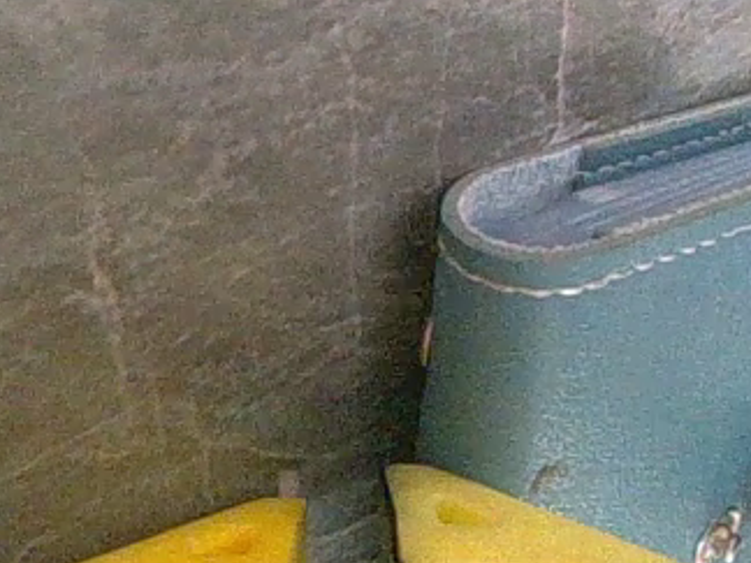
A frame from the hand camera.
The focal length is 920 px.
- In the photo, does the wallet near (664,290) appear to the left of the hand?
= no
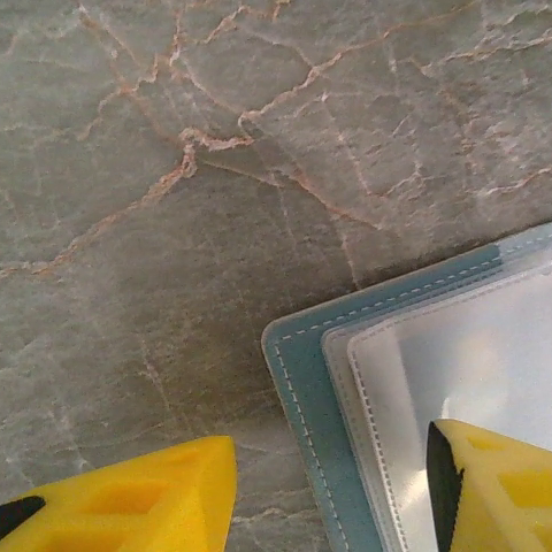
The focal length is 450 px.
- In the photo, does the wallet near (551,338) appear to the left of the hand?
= no
